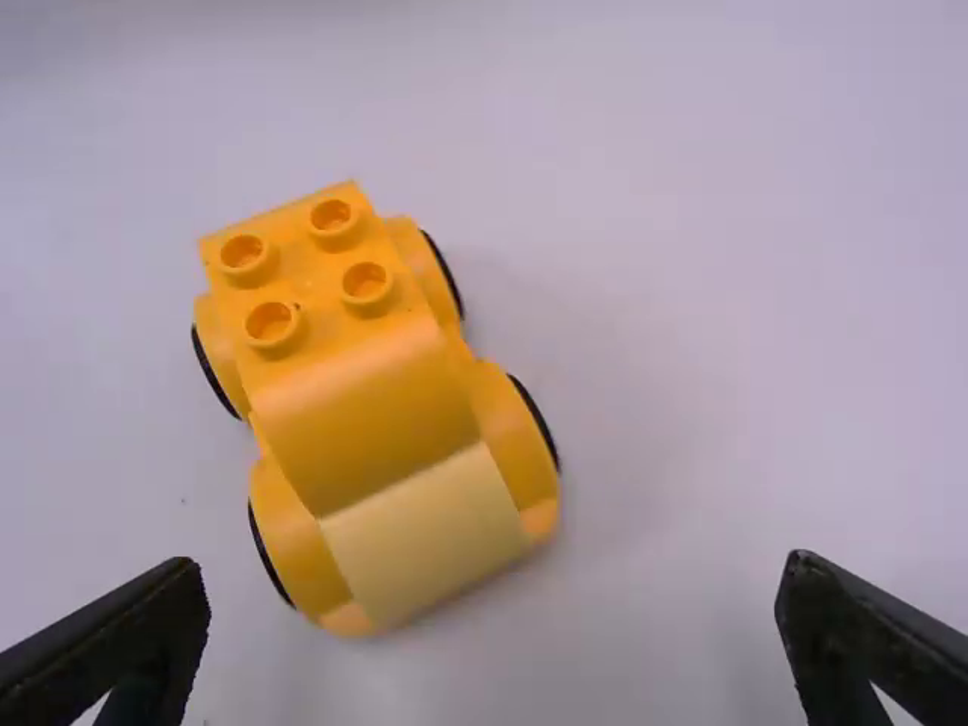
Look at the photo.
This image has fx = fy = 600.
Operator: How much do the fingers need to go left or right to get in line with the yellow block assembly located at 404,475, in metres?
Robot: From here, 0.015 metres to the left.
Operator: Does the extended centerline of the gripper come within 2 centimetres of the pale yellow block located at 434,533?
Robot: yep
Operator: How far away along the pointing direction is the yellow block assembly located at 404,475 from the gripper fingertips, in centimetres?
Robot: The yellow block assembly located at 404,475: 1.3 centimetres.
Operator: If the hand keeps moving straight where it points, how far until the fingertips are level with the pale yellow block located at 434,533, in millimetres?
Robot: Close to 10 millimetres.
